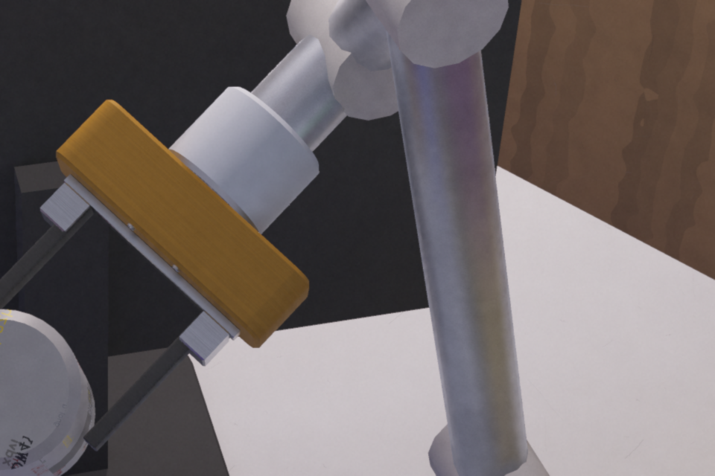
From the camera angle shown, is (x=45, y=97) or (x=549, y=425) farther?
(x=549, y=425)

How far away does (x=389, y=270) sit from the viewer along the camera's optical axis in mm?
1672

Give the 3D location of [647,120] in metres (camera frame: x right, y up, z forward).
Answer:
(0.272, 0.111, 2.253)

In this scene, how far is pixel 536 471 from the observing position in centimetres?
153.9

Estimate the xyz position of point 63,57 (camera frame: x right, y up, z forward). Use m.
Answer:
(-0.179, 0.110, 1.464)

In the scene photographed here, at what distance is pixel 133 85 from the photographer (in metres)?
1.494

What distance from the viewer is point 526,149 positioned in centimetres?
237.3

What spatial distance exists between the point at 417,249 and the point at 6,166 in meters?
0.309

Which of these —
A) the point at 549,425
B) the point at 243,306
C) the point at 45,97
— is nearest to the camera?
the point at 243,306

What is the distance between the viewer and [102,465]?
168.5 centimetres

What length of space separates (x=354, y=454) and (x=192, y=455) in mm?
117

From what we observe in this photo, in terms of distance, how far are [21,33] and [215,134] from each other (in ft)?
0.590

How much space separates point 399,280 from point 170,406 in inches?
7.72

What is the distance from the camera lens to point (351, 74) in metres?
1.342

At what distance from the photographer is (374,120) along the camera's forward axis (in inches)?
61.90

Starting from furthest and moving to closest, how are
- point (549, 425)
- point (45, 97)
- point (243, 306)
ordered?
point (549, 425), point (45, 97), point (243, 306)

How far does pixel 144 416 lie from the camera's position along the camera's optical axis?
1728 mm

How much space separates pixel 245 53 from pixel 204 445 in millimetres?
338

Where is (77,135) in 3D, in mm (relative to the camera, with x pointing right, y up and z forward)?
(-155, 57, 1330)

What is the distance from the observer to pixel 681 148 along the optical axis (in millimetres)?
2246

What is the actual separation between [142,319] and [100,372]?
0.047 metres

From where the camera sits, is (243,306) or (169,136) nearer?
(243,306)
